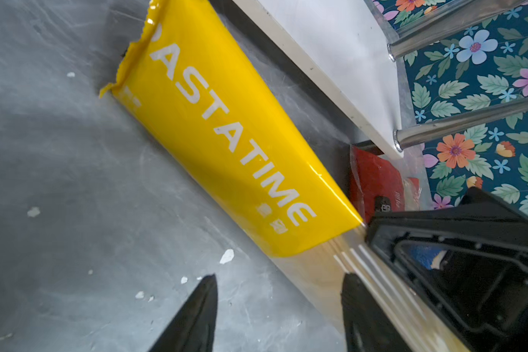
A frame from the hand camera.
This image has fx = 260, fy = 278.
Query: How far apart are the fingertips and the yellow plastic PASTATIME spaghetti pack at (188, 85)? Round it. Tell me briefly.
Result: Estimated at 10 cm.
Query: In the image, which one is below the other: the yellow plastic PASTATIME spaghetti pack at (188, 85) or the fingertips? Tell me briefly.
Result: The fingertips appear below the yellow plastic PASTATIME spaghetti pack at (188, 85) in the image.
